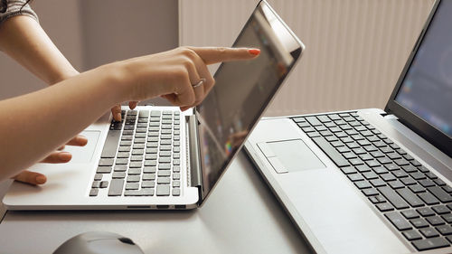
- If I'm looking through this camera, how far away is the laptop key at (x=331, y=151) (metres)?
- 1.051 metres.
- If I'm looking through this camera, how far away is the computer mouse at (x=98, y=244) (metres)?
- 0.814 metres.
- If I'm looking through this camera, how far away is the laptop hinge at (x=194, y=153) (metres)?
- 1.048 metres.
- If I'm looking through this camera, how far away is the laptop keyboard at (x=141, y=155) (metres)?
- 1.038 metres.
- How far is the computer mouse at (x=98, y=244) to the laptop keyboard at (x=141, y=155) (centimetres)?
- 24.2 centimetres.
